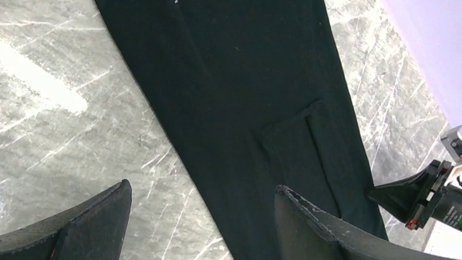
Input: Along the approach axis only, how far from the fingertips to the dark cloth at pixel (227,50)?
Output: 0.240 m
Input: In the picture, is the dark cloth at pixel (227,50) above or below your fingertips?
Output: above
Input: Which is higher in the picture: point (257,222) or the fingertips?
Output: the fingertips
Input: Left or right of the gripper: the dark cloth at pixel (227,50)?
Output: right
